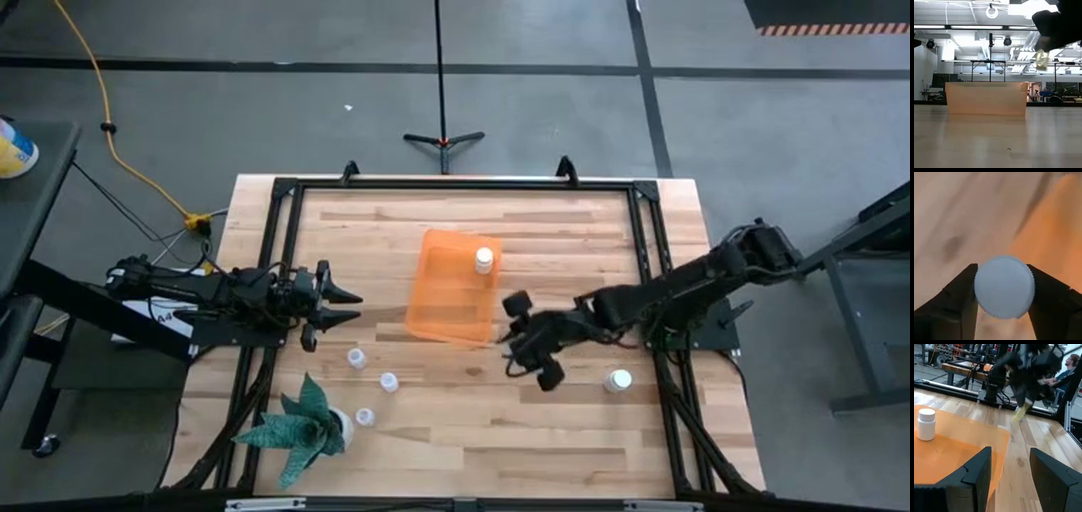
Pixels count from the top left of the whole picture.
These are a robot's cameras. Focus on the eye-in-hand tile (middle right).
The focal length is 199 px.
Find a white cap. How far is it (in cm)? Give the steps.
Position in the image: (1004, 287)
Edges: (1004, 256), (1004, 319)
Apparent size = 319 − 256 = 63 px
Real size ≈ 2.6 cm
Depth = focal length × real size / apparent size = 199 × 2.6 / 63 = 8.2 cm
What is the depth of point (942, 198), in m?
0.254
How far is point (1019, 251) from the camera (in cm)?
26.7
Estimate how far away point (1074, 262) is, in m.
0.296
